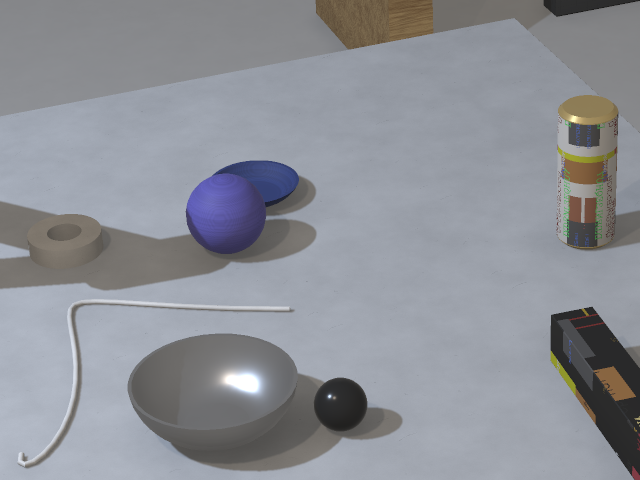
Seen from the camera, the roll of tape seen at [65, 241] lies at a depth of 6.1 feet.
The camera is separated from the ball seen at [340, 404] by 5.2 feet.
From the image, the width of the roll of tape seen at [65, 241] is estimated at 0.2 feet.
